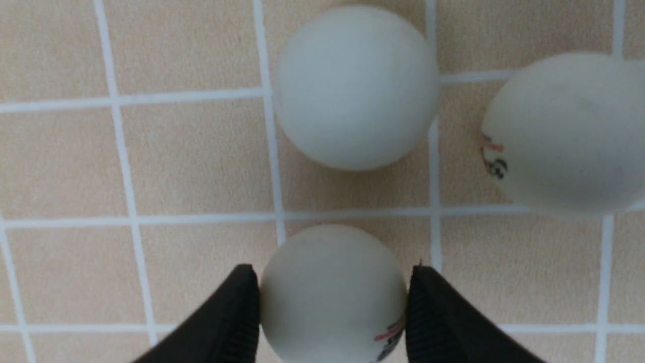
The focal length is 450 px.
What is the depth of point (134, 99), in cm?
13.9
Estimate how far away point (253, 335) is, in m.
0.102
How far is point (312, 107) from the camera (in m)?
0.101
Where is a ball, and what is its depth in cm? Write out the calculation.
Location: (357, 77)
Edges: (273, 88), (439, 88)
Size in the image = 439 - 273 = 166 px
Real size: about 3.8 cm
Depth = focal length * real size / size in the image = 450 * 3.8 / 166 = 10.3 cm
